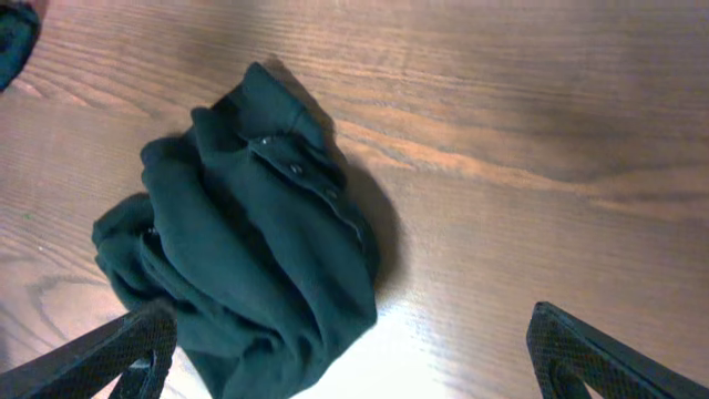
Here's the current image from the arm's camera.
1. Find the distance between pixel (415, 55) and the camera. [inches]
~12.9 inches.
2. Along the viewing direction, how far away is pixel (365, 128) in inches?
~13.0 inches.
3. How far apart, point to point, are pixel (365, 128) and pixel (198, 275) in inches?
~7.3 inches.
4. Estimate how far from the lens pixel (198, 275) is. [inches]
~10.2 inches.
5. what depth is pixel (441, 182) at
[inches]
~12.2 inches.
6. So how far away from us is pixel (476, 181) in this picture in inches?
~11.9 inches.
7. pixel (32, 370) or pixel (632, 98) nearer to camera
Pixel (32, 370).
